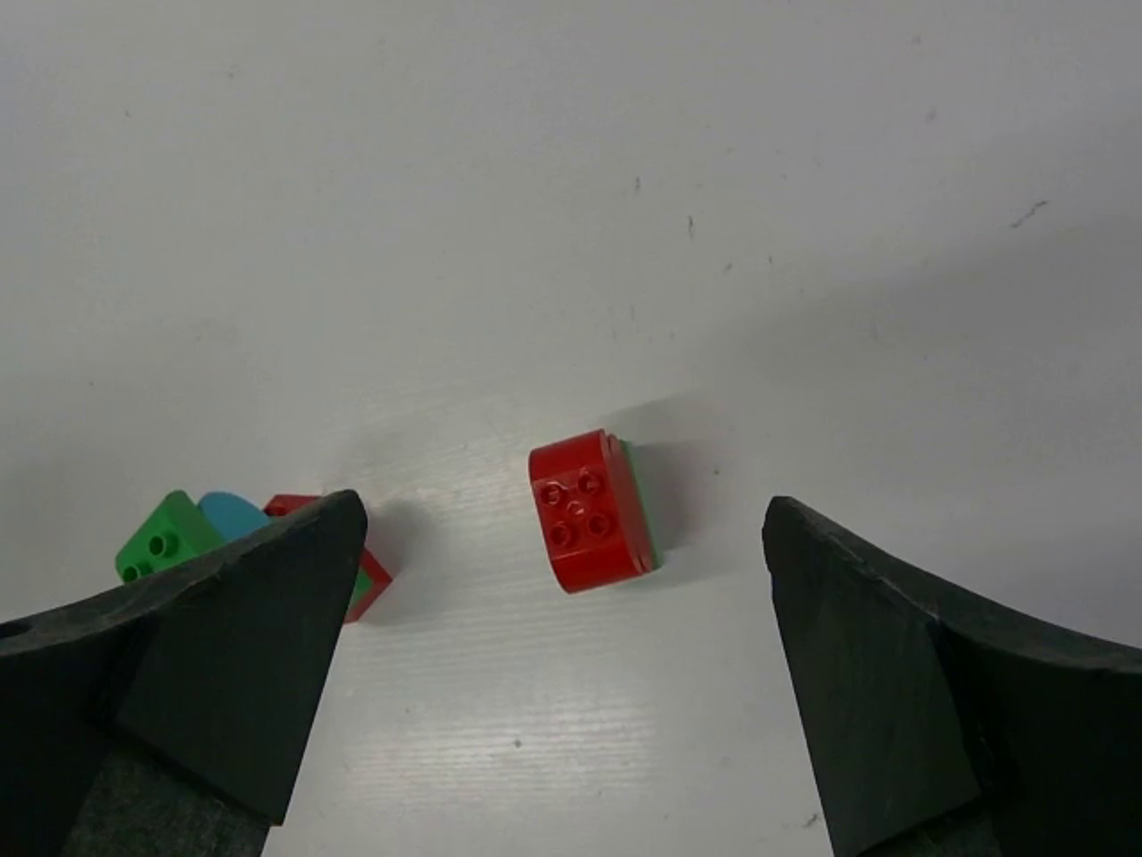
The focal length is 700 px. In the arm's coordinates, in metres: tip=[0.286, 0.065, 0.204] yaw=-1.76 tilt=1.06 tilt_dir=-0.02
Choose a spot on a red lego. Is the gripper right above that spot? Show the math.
Red lego: at (596, 534)
Going straight down, the gripper lands at: (692, 529)
Offset right in the picture ≈ -0.028 m
Offset up in the picture ≈ -0.003 m
Picture right, in the arm's axes = (cos(yaw), sin(yaw)) = (cos(-1.76), sin(-1.76)) = (-0.188, -0.982)
Picture up, in the arm's axes = (-sin(yaw), cos(yaw)) = (0.982, -0.188)
Move = offset right × picture right + offset up × picture up = -0.028 × (-0.188, -0.982) + (-0.003) × (0.982, -0.188) = (0.002, 0.028) m
Target = tip + move = (0.286, 0.065) + (0.002, 0.028) = (0.288, 0.093) m
Length of the move = √(0.002² + 0.028²) = 0.028 m
Lined up (within 0.02 m)? 0.028 ≥ 0.02, so no
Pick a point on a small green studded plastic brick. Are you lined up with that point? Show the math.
Small green studded plastic brick: at (175, 534)
Going straight down, the gripper lands at: (692, 529)
Offset right in the picture ≈ -0.181 m
Offset up in the picture ≈ -0.005 m
Picture right, in the arm's axes = (cos(yaw), sin(yaw)) = (cos(-1.76), sin(-1.76)) = (-0.188, -0.982)
Picture up, in the arm's axes = (-sin(yaw), cos(yaw)) = (0.982, -0.188)
Move = offset right × picture right + offset up × picture up = -0.181 × (-0.188, -0.982) + (-0.005) × (0.982, -0.188) = (0.029, 0.179) m
Target = tip + move = (0.286, 0.065) + (0.029, 0.179) = (0.315, 0.244) m
Length of the move = √(0.029² + 0.179²) = 0.181 m
Lined up (within 0.02 m)? 0.181 ≥ 0.02, so no
